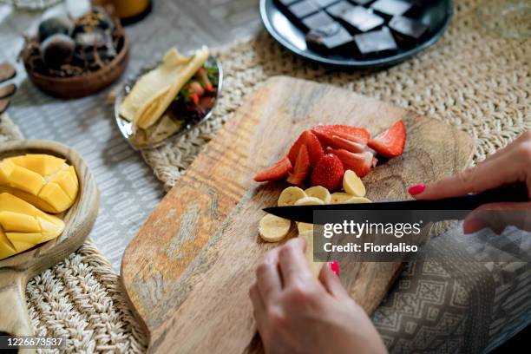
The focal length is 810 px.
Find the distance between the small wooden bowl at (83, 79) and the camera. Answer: 83.0 centimeters
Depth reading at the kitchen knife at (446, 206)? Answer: 63.8 centimeters
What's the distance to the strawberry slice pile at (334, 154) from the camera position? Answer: 68.0 centimeters
